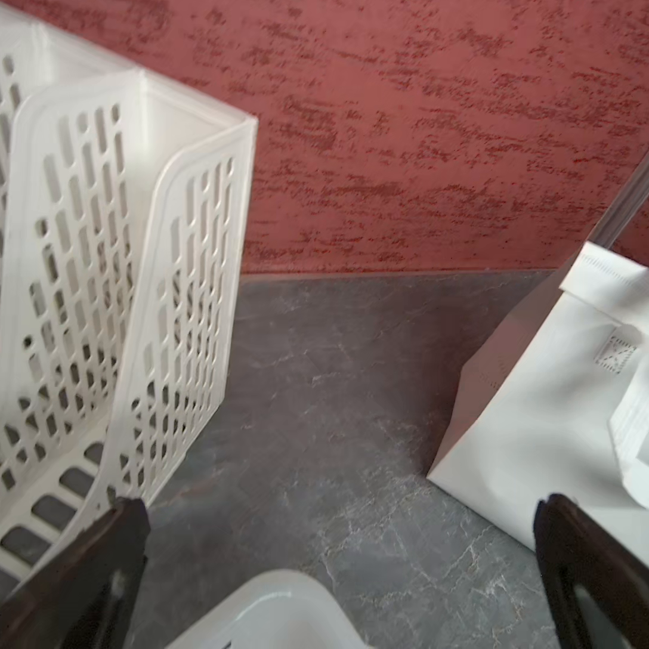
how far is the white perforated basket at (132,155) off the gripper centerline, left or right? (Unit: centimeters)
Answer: left by 13.7 cm
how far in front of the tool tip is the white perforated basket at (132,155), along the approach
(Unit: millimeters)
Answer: about 212 mm
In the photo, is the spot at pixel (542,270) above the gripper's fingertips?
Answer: yes
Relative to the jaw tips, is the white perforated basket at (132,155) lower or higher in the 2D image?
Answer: higher
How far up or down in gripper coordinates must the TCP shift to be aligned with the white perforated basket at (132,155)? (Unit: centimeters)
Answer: up by 4.2 cm
